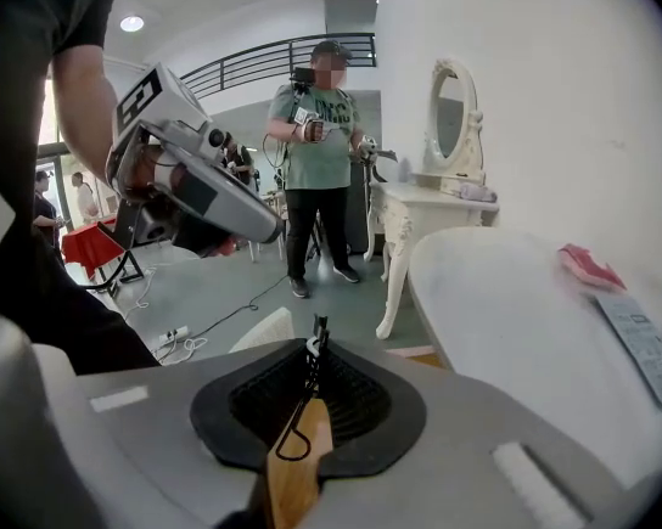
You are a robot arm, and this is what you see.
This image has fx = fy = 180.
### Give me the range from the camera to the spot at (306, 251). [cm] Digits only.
137.0

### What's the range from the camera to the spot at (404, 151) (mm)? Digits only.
1681

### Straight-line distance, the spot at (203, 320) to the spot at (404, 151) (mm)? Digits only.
2426

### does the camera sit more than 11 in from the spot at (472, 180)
Yes

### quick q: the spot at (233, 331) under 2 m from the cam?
Yes

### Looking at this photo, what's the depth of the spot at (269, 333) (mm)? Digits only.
185

